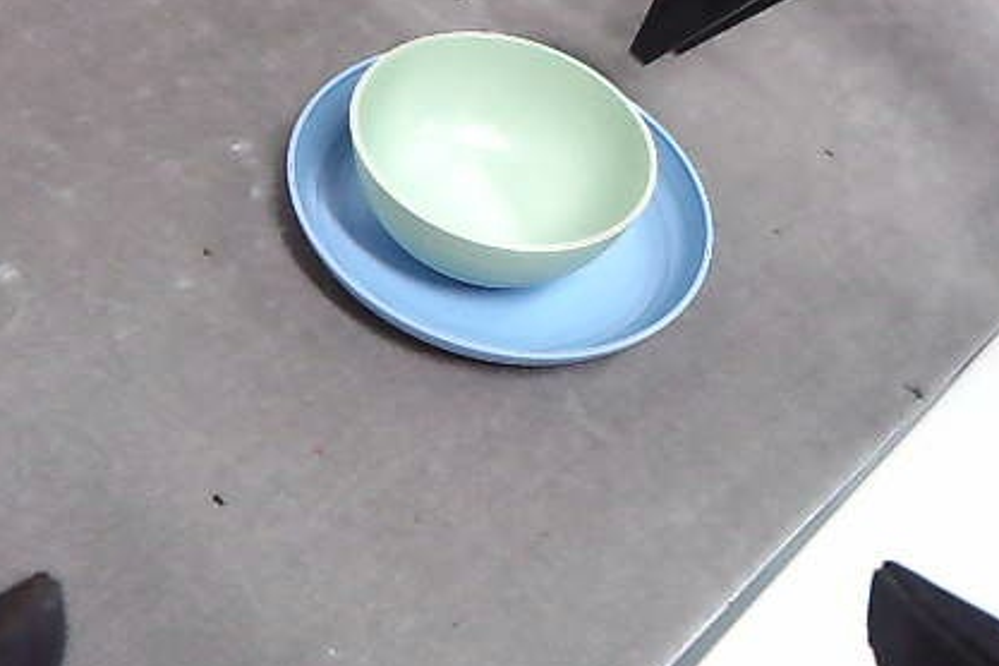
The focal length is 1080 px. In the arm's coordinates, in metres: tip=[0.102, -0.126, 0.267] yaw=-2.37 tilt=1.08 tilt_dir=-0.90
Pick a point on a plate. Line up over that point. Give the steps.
Plate: pixel (633, 274)
Where the gripper would land: below the image
Error right in the image ≈ 0.118 m
Error up in the image ≈ 0.296 m
Image right, in the arm's axes = (cos(yaw), sin(yaw)) = (cos(-2.37), sin(-2.37)) = (-0.717, -0.697)
Image up, in the arm's axes = (-sin(yaw), cos(yaw)) = (0.697, -0.717)
Move = error right · image right + error up · image up = 0.118 · (-0.717, -0.697) + 0.296 · (0.697, -0.717) = (0.122, -0.294) m
Goal = tip + move = (0.102, -0.126) + (0.122, -0.294) = (0.224, -0.420) m
Length of the move = √(0.122² + (-0.294)²) = 0.318 m
Lined up before the move (within 0.02 m)? 0.318 ≥ 0.02, so no
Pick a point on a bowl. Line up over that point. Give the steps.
Bowl: pixel (489, 156)
Where the gripper would land: below the image
Error right in the image ≈ 0.051 m
Error up in the image ≈ 0.365 m
Image right, in the arm's axes = (cos(yaw), sin(yaw)) = (cos(-2.37), sin(-2.37)) = (-0.717, -0.697)
Image up, in the arm's axes = (-sin(yaw), cos(yaw)) = (0.697, -0.717)
Move = error right · image right + error up · image up = 0.051 · (-0.717, -0.697) + 0.365 · (0.697, -0.717) = (0.218, -0.297) m
Goal = tip + move = (0.102, -0.126) + (0.218, -0.297) = (0.320, -0.423) m
Length of the move = √(0.218² + (-0.297)²) = 0.368 m
Lined up before the move (within 0.02 m)? 0.368 ≥ 0.02, so no
